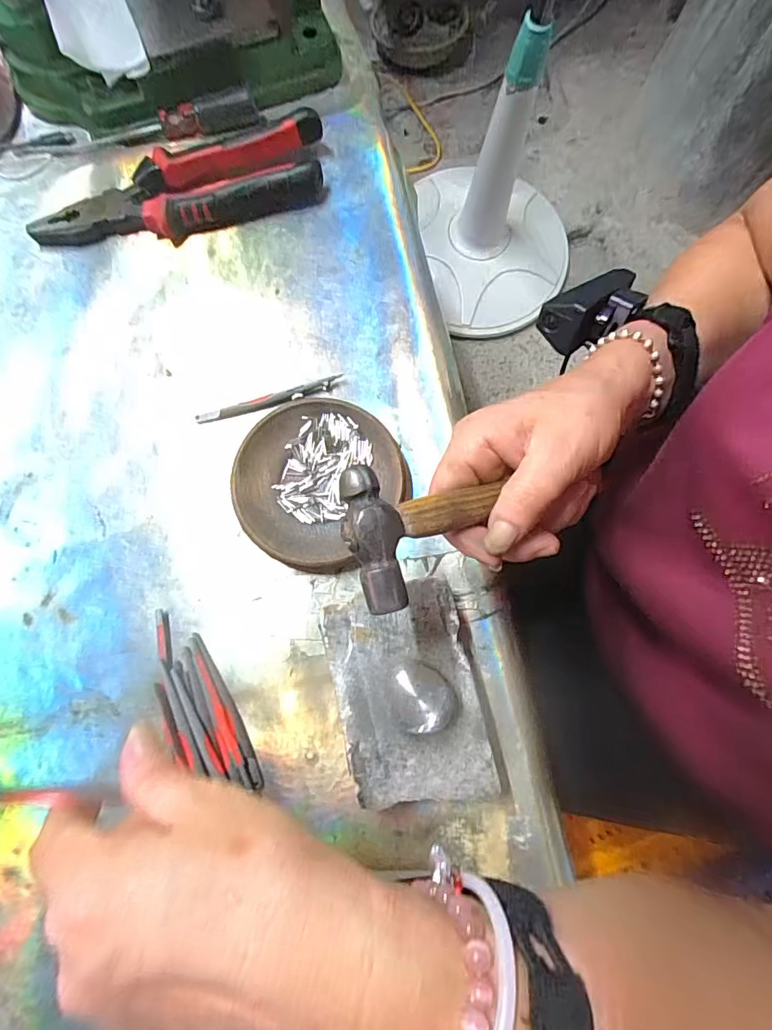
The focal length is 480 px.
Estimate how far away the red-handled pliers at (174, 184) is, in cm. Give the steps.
Opposite edges: (26, 231), (317, 154)
Real span across the view ≈ 22.5 cm
Apparent span = √((317 − 26)² + (231 − 154)²) = 301 px
Distance from the camera = focal length × real span / apparent span = 480 × 22.5 / 301 = 35.9 cm
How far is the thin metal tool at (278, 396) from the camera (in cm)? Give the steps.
Opposite edges: (196, 423), (343, 379)
Real span across the view ≈ 10.9 cm
Apparent span = √((343 − 196)² + (423 − 379)²) = 153 px
Distance from the camera = focal length × real span / apparent span = 480 × 10.9 / 153 = 34.2 cm
